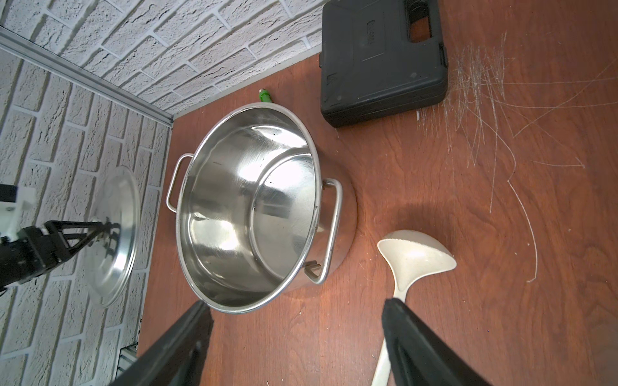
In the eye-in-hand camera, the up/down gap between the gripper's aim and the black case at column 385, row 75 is 8.5 cm up.
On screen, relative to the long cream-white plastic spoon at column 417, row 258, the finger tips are lower.
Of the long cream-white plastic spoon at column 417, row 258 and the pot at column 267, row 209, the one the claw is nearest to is the long cream-white plastic spoon.
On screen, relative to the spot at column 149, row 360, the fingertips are higher.
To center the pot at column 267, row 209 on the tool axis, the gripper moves 7.1 cm left and 15.5 cm down.
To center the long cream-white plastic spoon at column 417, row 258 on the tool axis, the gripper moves 15.3 cm right and 11.3 cm down.
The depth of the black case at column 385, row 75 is 32.7 cm.
